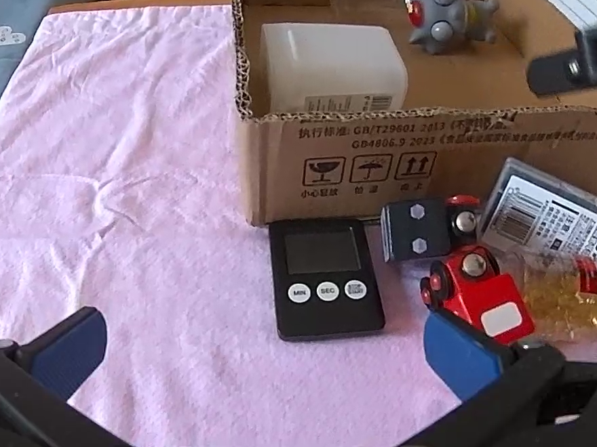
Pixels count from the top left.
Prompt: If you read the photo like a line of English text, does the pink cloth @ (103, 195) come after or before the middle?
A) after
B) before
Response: B

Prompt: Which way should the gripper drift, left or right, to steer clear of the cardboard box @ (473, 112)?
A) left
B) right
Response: A

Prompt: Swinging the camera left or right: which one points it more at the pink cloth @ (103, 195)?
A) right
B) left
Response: B

